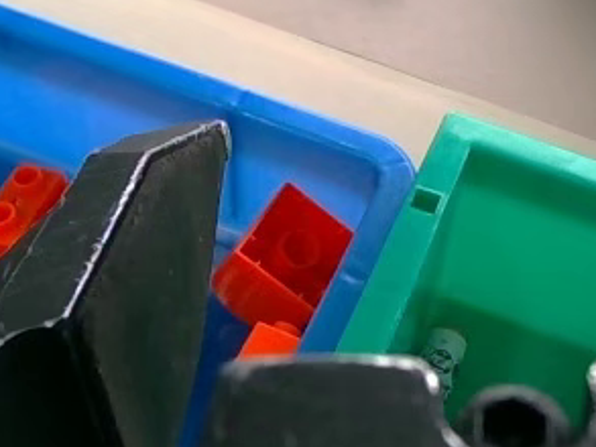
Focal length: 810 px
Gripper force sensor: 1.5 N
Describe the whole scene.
A blue plastic bin holding red and orange toy bricks sits beside a green bin on a pale surface. The green bin has a small whitish cylindrical item with dark markings in it. Black gripper parts fill much of the lower and left side of the view.
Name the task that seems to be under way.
Picking or sorting items in bins
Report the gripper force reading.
1.5 N
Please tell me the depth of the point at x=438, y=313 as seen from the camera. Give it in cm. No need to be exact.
approx. 24 centimetres
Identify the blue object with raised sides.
It is a plastic bin.
